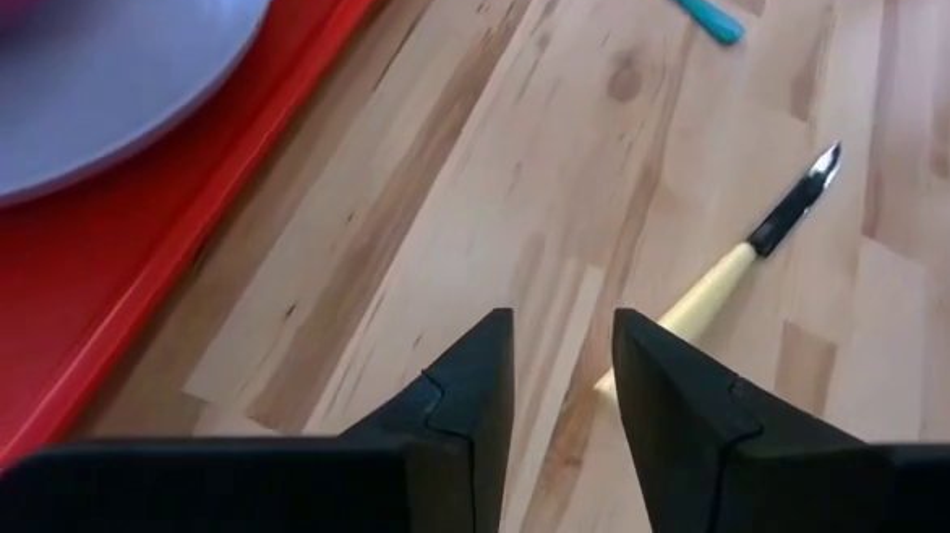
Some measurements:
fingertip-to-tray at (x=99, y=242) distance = 7.2 in
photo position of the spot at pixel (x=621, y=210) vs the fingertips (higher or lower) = higher
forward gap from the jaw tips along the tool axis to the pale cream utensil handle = 4.3 in
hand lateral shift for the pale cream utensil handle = right by 2.4 in
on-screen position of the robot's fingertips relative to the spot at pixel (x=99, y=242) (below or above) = below
